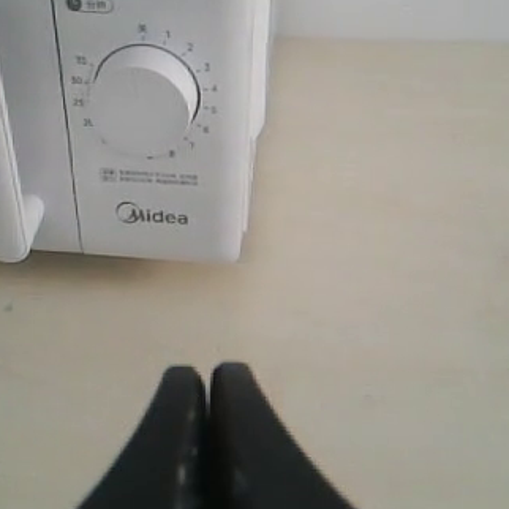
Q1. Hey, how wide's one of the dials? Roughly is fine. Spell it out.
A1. forty-three millimetres

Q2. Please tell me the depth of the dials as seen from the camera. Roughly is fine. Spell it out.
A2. three hundred nineteen millimetres

